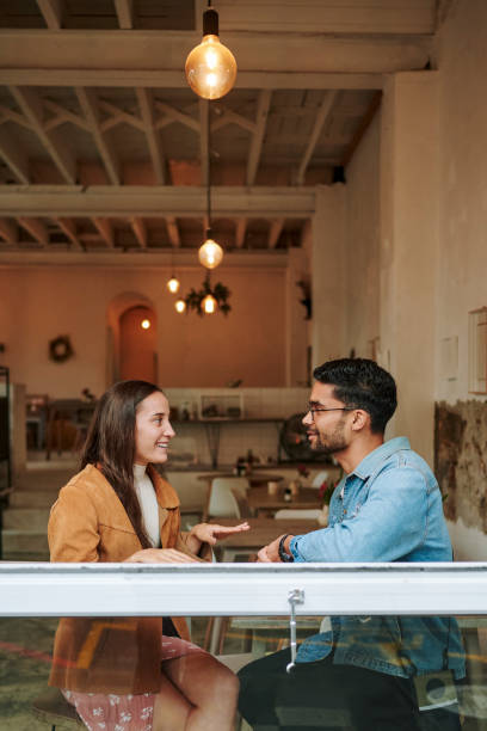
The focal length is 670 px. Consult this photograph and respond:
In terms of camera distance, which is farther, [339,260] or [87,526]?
[339,260]

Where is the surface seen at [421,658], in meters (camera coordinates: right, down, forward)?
(0.27, 0.45, 1.03)

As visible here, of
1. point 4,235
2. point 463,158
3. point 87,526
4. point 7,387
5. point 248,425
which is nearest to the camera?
point 87,526

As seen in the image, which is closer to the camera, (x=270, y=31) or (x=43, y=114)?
(x=270, y=31)

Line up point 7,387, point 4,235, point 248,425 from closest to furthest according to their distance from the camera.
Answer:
point 7,387
point 248,425
point 4,235

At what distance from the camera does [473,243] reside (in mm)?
3838

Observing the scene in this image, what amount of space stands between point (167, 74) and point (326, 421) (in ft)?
12.5

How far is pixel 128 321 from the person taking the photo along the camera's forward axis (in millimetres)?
15219

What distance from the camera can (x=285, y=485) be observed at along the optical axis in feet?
21.4

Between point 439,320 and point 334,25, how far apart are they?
2.09m

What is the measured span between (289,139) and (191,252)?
5.85 metres

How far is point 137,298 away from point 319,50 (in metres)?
9.92

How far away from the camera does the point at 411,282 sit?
182 inches

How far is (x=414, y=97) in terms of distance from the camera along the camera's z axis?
4594 millimetres

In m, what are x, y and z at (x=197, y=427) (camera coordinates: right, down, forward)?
(-0.66, 0.88, 9.59)

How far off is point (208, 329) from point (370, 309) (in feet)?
25.7

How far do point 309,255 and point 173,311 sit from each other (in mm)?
3924

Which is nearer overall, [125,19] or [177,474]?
[125,19]

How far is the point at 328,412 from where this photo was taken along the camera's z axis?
1.85 metres

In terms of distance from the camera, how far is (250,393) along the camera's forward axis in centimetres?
998

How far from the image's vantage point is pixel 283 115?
6.89 m

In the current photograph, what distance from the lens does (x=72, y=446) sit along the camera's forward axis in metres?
13.5

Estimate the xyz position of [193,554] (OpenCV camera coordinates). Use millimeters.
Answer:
(-151, 578, 2055)
